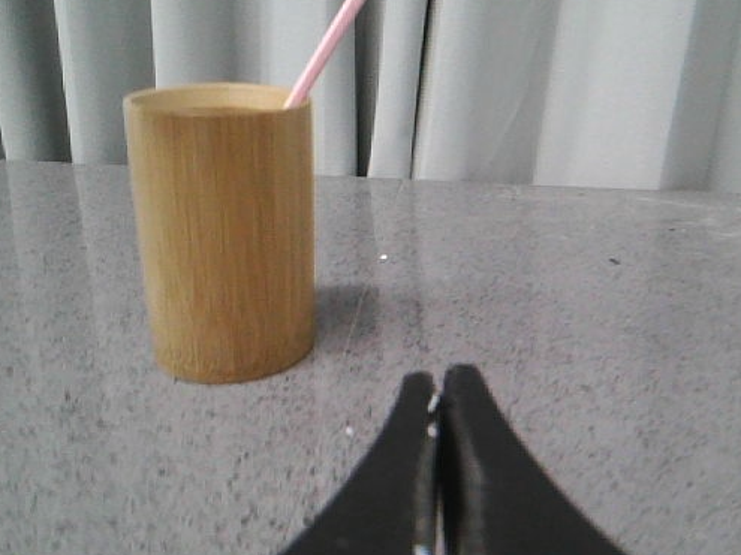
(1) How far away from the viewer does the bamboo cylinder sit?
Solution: approx. 12.3 inches
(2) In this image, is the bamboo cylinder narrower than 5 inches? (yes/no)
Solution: yes
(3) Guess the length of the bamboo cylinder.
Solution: approx. 5.9 inches
